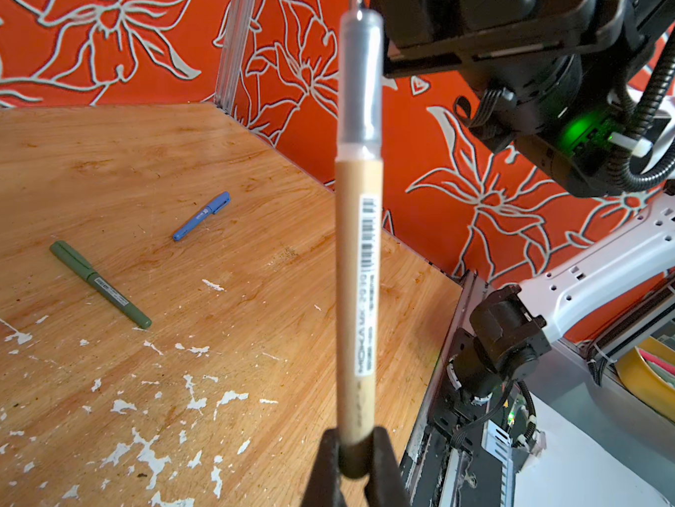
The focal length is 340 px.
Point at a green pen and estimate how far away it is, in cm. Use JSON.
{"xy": [66, 254], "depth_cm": 35.8}
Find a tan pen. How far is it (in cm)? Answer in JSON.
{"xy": [352, 260], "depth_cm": 7.8}
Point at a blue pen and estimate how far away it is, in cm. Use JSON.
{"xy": [219, 202], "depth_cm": 53.3}
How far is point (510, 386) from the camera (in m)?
0.449
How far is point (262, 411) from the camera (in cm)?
33.8
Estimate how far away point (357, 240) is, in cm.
7.7
